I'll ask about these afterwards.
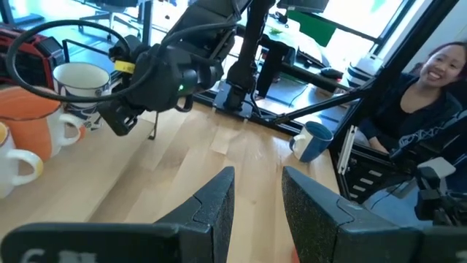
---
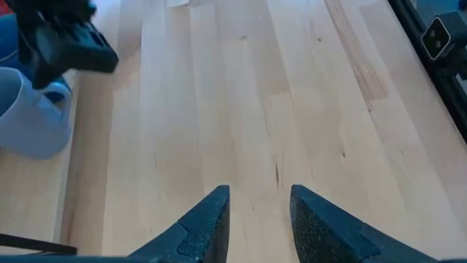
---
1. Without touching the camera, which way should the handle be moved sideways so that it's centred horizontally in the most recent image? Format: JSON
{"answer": "right"}
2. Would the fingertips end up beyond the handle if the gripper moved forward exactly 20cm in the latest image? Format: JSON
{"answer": false}
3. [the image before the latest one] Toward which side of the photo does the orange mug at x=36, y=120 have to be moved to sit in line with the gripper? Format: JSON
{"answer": "right"}
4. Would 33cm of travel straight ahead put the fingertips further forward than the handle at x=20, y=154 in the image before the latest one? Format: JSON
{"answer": true}
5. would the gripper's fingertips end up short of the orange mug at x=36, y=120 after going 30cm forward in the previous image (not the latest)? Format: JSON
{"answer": false}
